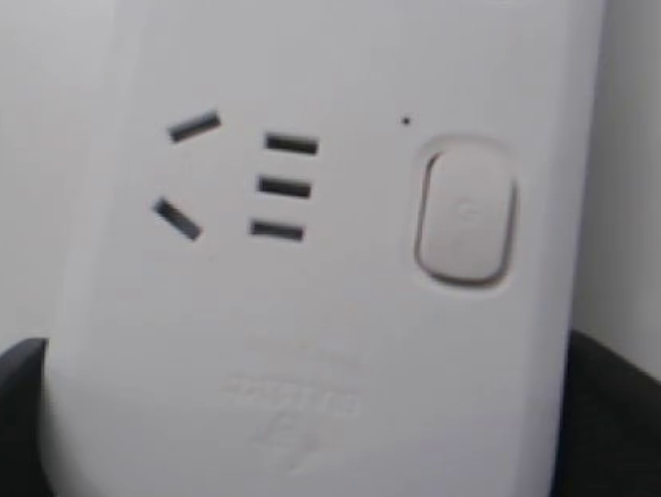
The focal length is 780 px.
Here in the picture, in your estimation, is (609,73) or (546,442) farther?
(609,73)

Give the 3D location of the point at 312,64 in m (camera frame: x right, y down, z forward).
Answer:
(-0.003, -0.026, 0.107)

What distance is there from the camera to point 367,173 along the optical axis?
10.5 centimetres

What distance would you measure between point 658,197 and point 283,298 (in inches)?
2.97

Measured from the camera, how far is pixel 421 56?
0.353ft

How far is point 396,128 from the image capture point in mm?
106

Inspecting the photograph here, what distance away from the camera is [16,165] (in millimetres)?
144

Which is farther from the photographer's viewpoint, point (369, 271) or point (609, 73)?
point (609, 73)

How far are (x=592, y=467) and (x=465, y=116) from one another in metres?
0.049

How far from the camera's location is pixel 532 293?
0.103 metres

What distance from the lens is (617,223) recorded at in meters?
0.140

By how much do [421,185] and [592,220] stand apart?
1.94 inches

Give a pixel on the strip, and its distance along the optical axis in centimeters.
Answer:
(310, 347), 10.2 centimeters

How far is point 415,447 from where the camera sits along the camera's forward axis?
0.332 feet

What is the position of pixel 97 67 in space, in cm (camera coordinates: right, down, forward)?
(-4.5, -3.5, 14.6)

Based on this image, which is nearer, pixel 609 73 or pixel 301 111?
pixel 301 111

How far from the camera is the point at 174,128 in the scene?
0.107m
